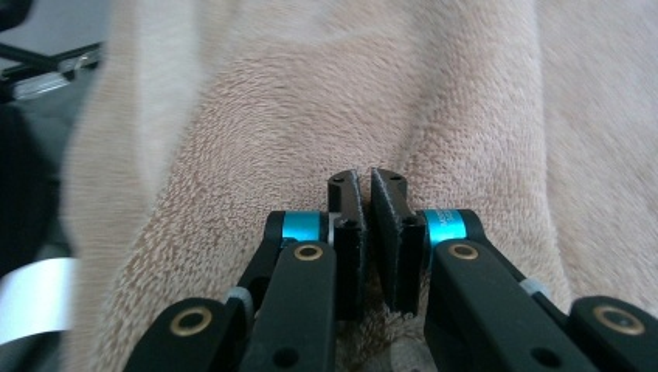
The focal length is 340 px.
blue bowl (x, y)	can't see any blue bowl
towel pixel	(311, 101)
